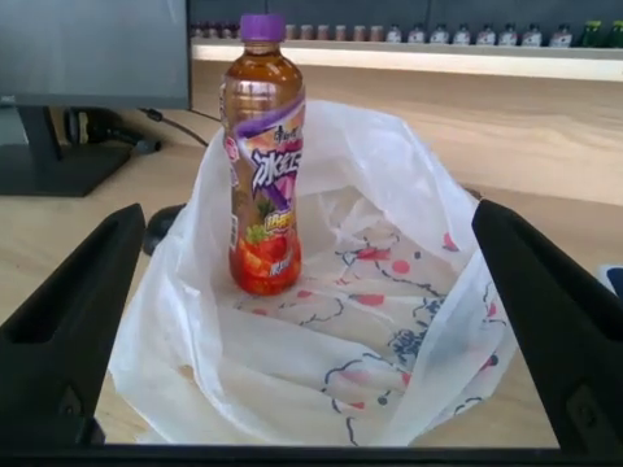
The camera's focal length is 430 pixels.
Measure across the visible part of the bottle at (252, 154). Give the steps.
Real size: about 5.8 cm
Edges: (226, 154), (301, 154)
Apparent size = 301 - 226 = 75 px
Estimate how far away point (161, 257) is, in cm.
32.4
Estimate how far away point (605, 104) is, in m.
0.503
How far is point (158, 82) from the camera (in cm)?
56.4
